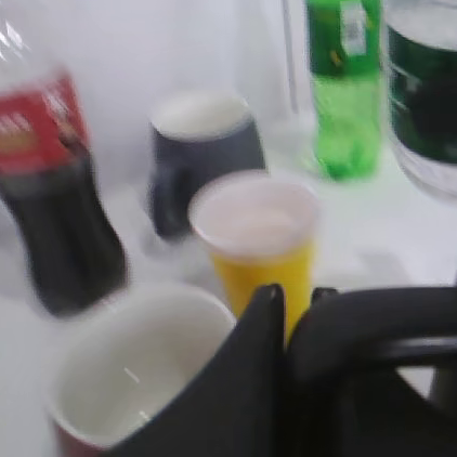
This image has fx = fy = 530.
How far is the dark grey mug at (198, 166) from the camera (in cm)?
40.6
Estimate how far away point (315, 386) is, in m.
0.076
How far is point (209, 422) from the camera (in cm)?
6.8
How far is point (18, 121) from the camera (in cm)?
27.7
